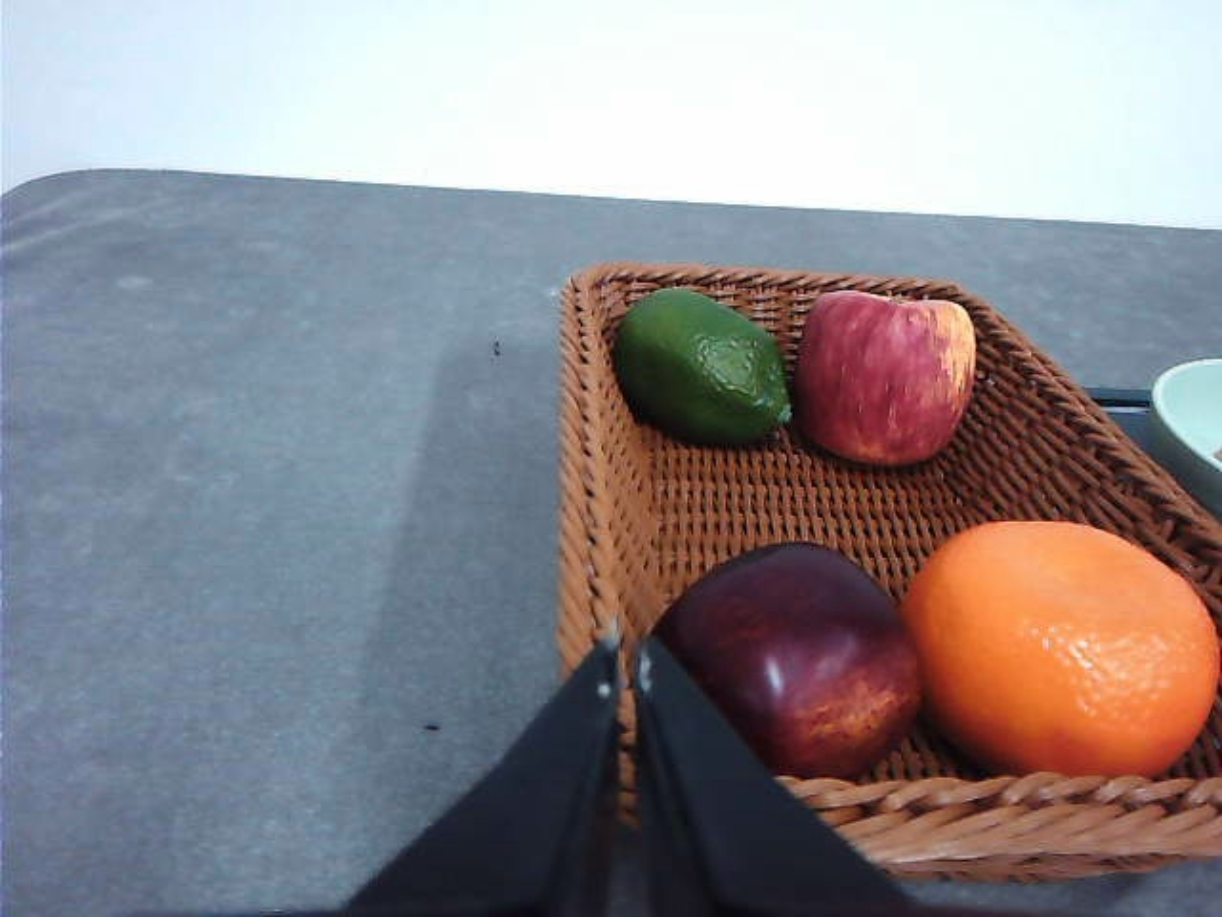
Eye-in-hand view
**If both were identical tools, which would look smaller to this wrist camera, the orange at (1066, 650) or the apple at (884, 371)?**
The apple

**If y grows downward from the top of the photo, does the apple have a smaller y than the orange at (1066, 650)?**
Yes

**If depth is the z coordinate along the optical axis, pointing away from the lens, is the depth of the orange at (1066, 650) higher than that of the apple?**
No

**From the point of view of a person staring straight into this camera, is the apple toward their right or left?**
Left

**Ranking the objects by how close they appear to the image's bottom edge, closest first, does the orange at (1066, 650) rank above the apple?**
Yes

